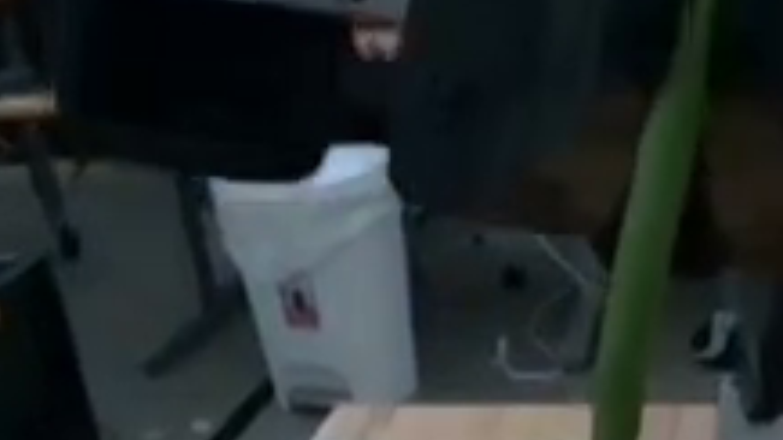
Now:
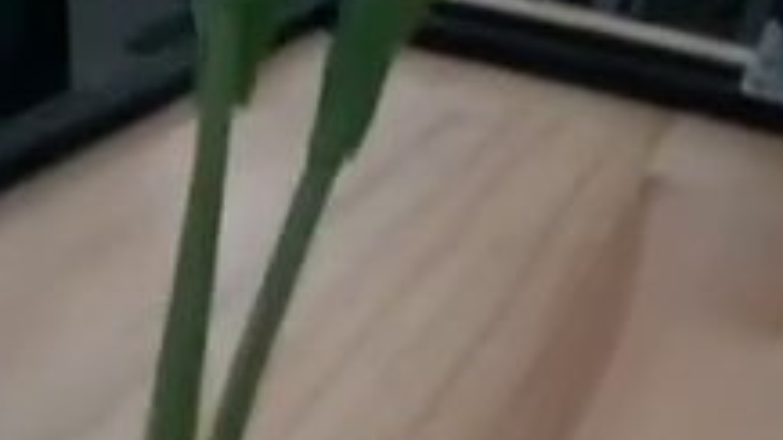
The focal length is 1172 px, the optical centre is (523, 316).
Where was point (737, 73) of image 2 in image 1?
out of view
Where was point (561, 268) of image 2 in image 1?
out of view
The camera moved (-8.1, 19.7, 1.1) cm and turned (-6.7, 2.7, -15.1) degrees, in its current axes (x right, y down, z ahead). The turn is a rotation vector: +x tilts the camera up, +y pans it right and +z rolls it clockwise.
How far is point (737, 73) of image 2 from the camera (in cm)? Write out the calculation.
Match in image 1: out of view, so can't triangulate
Depth ≈ 76.1 cm
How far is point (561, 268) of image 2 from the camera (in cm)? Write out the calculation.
Match in image 1: out of view, so can't triangulate
Depth ≈ 52.8 cm
